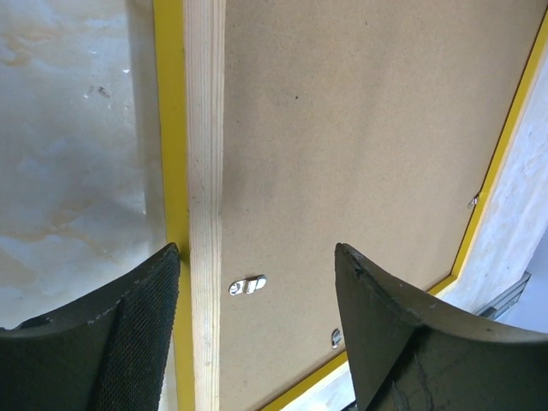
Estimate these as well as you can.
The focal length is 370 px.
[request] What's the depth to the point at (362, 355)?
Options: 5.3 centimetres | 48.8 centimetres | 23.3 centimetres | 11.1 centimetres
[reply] 11.1 centimetres
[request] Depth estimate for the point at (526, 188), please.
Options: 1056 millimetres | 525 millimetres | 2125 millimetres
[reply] 525 millimetres
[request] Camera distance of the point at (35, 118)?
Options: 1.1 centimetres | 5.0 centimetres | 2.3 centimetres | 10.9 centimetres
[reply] 10.9 centimetres
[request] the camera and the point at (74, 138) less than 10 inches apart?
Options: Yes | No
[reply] Yes
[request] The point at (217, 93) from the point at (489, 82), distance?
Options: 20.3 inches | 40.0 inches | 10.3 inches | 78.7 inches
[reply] 10.3 inches
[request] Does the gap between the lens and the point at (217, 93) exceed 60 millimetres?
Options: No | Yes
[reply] Yes
